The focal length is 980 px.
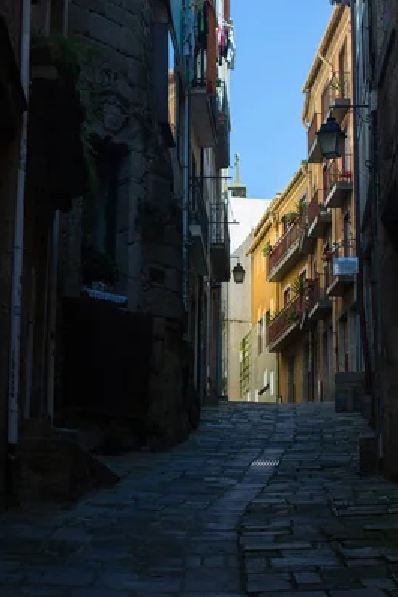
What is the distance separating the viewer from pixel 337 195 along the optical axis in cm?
2643

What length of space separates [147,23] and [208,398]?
9.61 metres

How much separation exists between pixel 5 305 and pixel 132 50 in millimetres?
7264

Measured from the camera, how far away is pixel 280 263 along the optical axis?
119ft

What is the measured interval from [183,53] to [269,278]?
21.5m

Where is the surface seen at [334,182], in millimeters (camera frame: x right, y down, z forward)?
(3653, -3145, 26627)

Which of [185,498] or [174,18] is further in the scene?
[174,18]

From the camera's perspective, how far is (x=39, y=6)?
30.9 feet

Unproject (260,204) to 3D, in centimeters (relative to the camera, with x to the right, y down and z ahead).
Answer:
(333, -508, 5330)

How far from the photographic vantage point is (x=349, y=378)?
1905 centimetres

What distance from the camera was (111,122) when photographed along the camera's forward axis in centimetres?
1336

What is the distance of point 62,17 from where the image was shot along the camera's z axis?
11.4 m

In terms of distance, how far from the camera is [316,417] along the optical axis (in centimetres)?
1731

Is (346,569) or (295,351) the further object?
(295,351)

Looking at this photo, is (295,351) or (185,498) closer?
(185,498)

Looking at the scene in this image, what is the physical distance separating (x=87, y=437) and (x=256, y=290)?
114 ft

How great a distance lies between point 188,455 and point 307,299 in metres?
19.8

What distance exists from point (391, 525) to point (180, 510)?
1786mm

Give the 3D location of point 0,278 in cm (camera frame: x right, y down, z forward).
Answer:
(-148, -15, 736)

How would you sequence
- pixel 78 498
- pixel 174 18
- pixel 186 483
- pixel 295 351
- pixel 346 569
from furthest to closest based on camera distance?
pixel 295 351 > pixel 174 18 > pixel 186 483 > pixel 78 498 > pixel 346 569

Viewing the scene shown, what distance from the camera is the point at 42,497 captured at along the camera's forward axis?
756 cm

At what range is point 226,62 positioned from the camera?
95.1 ft

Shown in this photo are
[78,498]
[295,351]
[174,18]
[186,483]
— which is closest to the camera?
[78,498]
